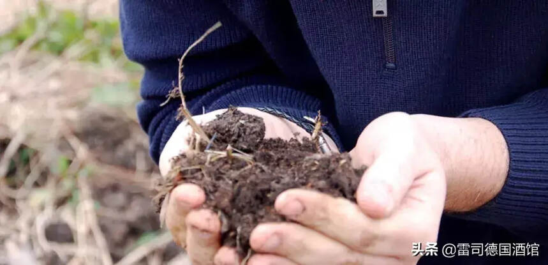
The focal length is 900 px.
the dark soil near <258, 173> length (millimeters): 134
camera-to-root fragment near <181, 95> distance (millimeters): 703
